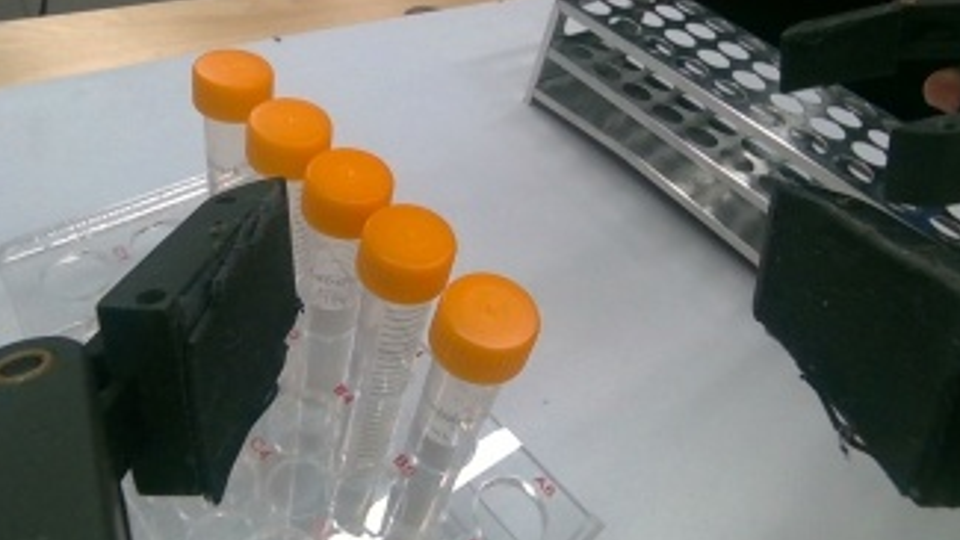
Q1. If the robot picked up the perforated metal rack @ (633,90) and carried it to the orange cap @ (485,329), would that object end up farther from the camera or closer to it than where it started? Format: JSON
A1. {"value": "closer"}

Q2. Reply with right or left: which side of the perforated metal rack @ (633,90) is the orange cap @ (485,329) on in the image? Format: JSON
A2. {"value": "left"}

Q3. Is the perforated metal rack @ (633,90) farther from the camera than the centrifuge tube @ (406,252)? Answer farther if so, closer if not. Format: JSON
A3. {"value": "farther"}

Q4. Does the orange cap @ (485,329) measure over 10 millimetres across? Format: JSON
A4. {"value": true}

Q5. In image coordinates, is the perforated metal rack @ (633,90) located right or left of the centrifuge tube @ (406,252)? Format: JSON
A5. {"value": "right"}

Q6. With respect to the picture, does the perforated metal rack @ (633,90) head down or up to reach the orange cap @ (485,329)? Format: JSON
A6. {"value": "down"}

